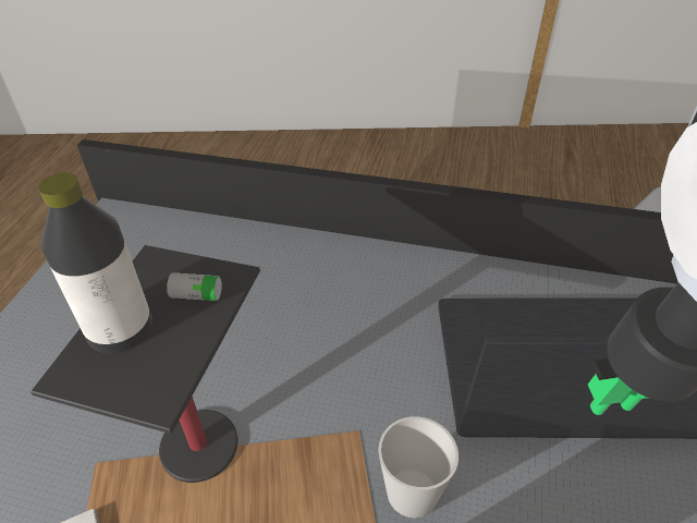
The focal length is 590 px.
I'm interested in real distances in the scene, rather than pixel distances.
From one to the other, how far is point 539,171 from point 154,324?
245.0 cm

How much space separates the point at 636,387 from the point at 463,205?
542 millimetres

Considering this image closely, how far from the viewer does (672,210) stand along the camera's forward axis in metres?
0.344

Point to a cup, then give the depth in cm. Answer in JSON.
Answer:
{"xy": [416, 464], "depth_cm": 71.9}

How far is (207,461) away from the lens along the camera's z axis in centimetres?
72.8

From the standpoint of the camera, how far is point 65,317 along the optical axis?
91.4cm

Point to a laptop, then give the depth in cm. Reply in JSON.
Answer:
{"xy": [562, 371], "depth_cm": 63.4}

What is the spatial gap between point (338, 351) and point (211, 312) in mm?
307

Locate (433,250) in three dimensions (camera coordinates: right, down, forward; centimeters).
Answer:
(14.7, -2.0, 102.2)

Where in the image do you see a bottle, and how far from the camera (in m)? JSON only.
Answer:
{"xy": [93, 267], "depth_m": 0.483}

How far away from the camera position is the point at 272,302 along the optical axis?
935mm

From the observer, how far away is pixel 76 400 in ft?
1.702

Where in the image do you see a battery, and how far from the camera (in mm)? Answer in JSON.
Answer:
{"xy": [194, 287], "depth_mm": 590}

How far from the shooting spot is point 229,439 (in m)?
0.750

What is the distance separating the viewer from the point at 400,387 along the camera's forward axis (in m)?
0.819

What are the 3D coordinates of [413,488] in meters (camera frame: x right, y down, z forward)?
(0.067, 0.235, 0.612)

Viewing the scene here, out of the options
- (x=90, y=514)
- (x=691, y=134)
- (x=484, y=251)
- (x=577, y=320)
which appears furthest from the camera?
(x=484, y=251)

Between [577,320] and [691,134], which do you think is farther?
[577,320]

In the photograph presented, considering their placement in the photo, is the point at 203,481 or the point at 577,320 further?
the point at 577,320

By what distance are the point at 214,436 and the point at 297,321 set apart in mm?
223

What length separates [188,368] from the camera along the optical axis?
0.544 m
